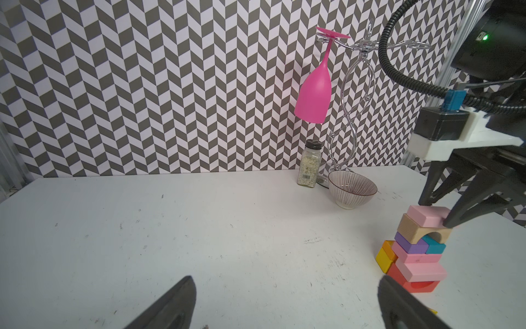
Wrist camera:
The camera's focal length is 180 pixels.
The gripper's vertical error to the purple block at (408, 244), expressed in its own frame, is 10.8 cm down.
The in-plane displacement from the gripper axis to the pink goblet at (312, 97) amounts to 7.5 cm to the right and 5.8 cm up.
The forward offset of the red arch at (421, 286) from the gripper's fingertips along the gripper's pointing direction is 11.6 cm.
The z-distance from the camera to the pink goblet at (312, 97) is 43.3 cm.
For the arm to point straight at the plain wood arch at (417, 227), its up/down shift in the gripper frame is 7.9 cm down.
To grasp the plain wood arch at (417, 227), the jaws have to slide right.
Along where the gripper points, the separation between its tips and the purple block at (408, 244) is 13.5 cm.
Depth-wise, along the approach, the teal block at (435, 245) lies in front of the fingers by 13.4 cm.
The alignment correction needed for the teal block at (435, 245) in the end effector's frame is 22.0 cm to the right and 10.8 cm down.
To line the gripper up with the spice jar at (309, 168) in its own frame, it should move 7.3 cm to the right and 10.3 cm down.
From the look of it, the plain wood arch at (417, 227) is 25.3 cm from the camera.
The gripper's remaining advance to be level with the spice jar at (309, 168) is 38.5 cm.
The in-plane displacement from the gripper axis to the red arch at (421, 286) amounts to 20.7 cm to the right and 16.8 cm down.
